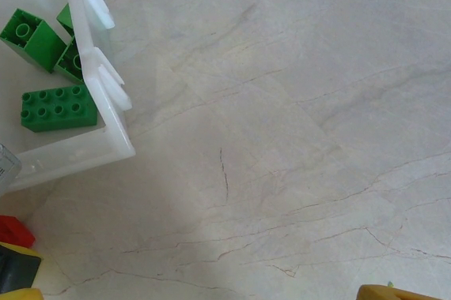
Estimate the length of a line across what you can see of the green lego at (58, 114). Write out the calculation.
Actual size ≈ 3.5 cm
Edges: (56, 88), (60, 129)
Size in pixels = √((60 - 56)² + (129 - 88)²) = 41 px
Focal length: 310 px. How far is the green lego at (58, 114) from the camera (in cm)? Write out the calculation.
Distance from the camera = focal length × actual size / size in pixels = 310 × 3.5 / 41 = 26.5 cm
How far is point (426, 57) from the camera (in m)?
0.243
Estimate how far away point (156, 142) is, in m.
0.272
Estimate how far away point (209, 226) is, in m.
0.250
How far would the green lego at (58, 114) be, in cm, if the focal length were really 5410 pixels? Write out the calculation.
Distance from the camera = focal length × actual size / size in pixels = 5410 × 3.5 / 41 = 461.8 cm
